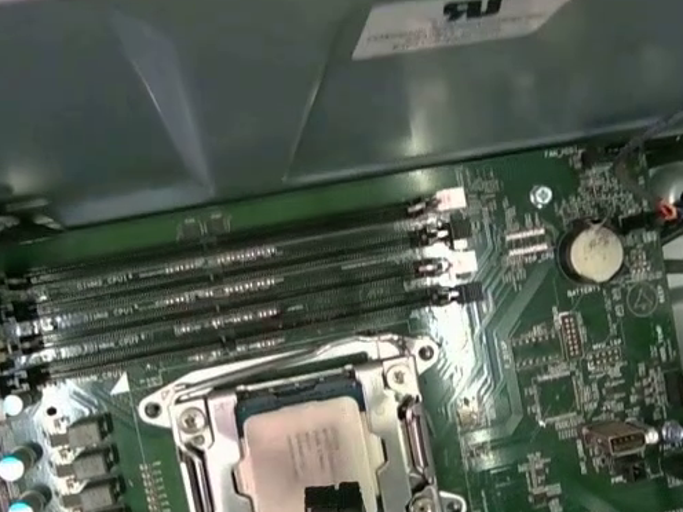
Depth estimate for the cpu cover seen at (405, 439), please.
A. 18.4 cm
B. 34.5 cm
A
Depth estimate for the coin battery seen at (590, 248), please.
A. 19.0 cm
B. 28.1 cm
A
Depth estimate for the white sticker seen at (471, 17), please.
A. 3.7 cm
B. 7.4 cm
B
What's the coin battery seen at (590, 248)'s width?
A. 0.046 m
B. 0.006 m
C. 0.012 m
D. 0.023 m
D
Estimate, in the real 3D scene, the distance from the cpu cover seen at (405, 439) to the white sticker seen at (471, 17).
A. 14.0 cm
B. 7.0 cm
A
